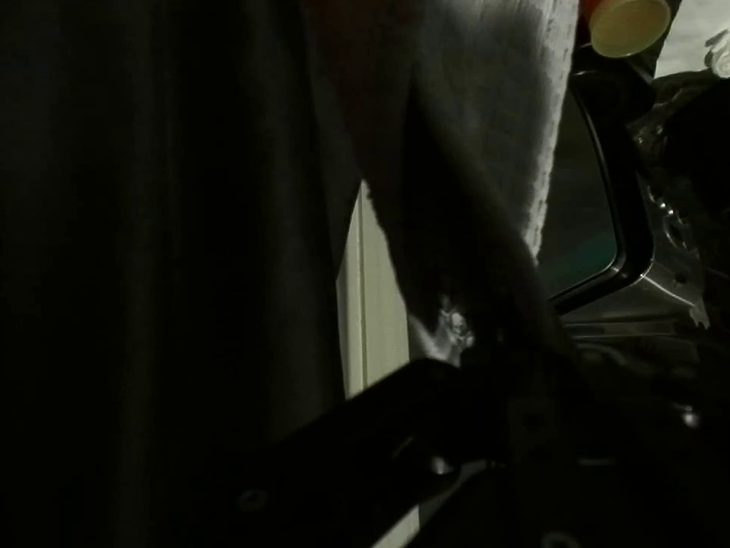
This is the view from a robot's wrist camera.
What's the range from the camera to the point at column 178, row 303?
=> About 18.9 in
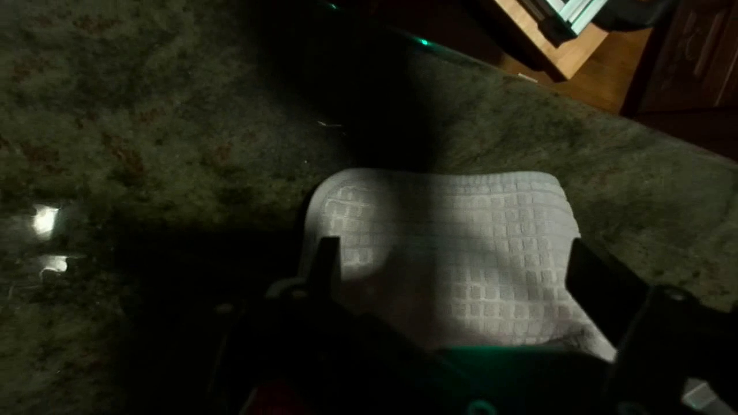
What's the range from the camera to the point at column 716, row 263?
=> About 18.0 in
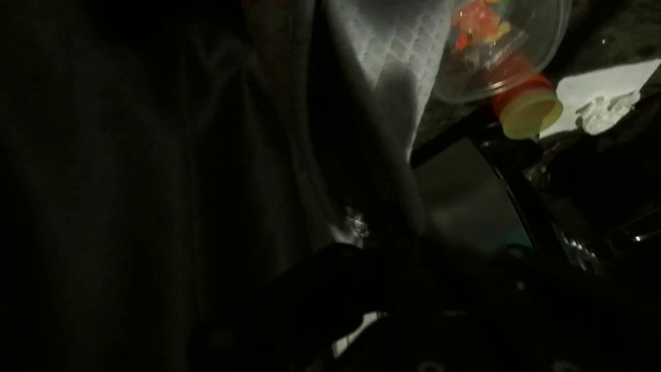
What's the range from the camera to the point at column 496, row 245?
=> About 23.5 in
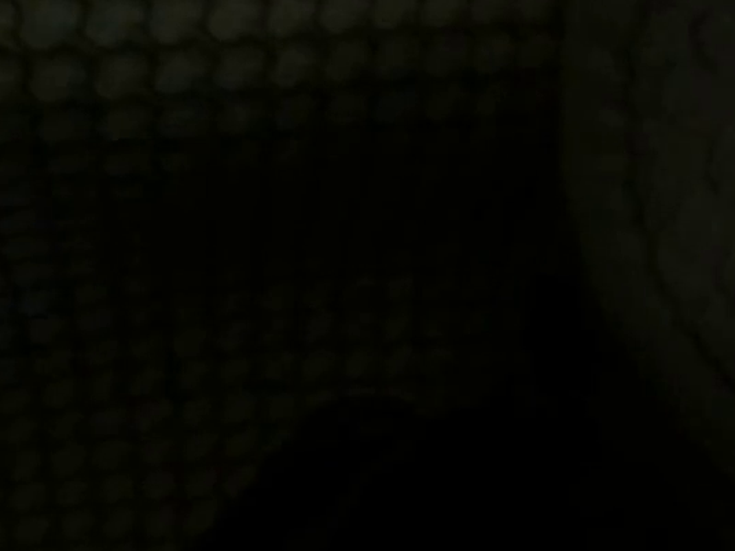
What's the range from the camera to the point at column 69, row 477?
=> About 6.4 in
